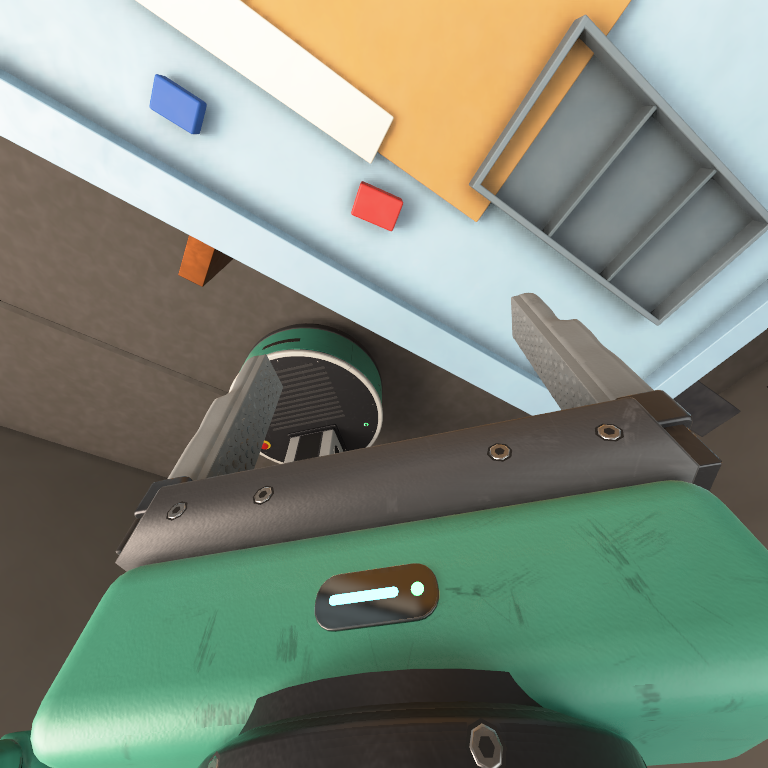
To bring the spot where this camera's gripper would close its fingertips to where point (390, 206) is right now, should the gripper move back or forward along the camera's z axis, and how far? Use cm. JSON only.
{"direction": "forward", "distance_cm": 30.0}

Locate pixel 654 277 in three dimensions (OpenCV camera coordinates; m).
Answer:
(0.415, -0.163, 0.547)

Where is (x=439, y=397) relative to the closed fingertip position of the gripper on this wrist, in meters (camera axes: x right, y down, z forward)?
(0.253, 0.080, 1.473)

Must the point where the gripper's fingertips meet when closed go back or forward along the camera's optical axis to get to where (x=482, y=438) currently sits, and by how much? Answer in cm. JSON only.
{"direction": "back", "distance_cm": 8.9}

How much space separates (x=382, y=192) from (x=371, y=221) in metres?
0.037

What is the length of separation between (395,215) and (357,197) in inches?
2.11

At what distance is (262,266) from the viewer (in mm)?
503

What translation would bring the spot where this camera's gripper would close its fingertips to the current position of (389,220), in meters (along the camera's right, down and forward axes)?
(0.005, -0.199, 0.310)

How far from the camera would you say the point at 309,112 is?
414 millimetres

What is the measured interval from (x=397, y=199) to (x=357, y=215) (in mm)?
56

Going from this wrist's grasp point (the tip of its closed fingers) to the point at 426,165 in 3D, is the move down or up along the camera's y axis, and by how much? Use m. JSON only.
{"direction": "up", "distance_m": 0.259}

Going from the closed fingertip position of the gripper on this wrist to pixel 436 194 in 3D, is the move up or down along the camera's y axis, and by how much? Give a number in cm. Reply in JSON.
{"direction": "up", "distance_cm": 23.8}

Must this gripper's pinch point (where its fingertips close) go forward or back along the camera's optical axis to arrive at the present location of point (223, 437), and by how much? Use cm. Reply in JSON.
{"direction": "back", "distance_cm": 4.4}

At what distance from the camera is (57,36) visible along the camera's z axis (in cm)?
38.6

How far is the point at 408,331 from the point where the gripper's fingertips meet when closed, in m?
0.410

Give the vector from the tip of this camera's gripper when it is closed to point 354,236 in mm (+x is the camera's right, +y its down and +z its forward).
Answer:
(-44, -194, 347)

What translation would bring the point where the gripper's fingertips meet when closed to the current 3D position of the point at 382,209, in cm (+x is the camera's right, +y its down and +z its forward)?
(-0.4, -21.0, 30.2)

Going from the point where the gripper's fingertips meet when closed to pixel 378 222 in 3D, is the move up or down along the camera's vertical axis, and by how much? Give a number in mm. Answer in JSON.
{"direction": "up", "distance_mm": 197}

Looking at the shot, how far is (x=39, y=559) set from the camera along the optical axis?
142.2cm

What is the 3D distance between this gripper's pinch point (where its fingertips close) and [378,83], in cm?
40.3
